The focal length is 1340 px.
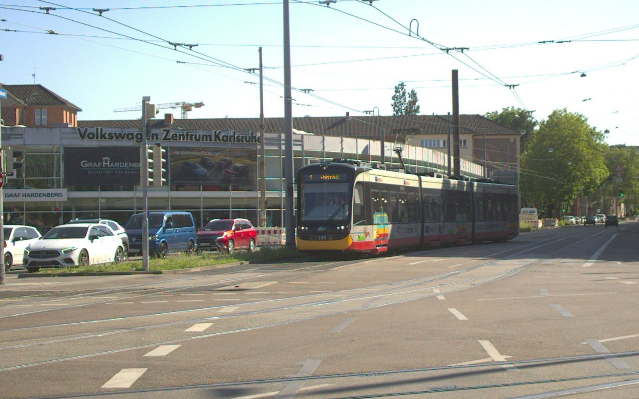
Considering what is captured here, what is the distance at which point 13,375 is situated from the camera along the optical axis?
12.8 metres

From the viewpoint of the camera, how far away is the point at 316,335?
16009 mm

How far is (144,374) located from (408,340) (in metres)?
3.75

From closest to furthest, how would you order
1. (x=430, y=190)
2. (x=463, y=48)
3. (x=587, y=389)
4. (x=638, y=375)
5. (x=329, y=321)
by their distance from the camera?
(x=587, y=389), (x=638, y=375), (x=329, y=321), (x=463, y=48), (x=430, y=190)

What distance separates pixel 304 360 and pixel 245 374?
126cm

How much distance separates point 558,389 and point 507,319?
6.60m

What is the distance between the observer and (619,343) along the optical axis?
49.2 ft

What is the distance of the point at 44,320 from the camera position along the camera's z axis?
64.6 feet

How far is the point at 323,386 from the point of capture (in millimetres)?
11573

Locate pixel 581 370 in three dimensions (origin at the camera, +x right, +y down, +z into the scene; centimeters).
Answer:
(247, 160, 1258)

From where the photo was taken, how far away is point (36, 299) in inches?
972

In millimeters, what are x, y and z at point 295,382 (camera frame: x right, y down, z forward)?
(-212, 1614, 11902)

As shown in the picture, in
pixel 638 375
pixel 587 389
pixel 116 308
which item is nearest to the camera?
pixel 587 389

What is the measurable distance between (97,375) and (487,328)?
581 cm

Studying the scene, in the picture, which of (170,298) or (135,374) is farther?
(170,298)

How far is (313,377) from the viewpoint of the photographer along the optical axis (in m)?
12.4

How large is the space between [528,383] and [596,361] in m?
1.74

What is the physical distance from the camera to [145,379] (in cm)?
1226

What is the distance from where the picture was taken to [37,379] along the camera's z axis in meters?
12.4

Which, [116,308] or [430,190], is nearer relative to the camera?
[116,308]

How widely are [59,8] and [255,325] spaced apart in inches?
435

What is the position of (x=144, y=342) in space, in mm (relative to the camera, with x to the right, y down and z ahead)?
(-2080, 1694, 15963)

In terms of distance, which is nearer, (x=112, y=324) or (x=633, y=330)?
(x=633, y=330)
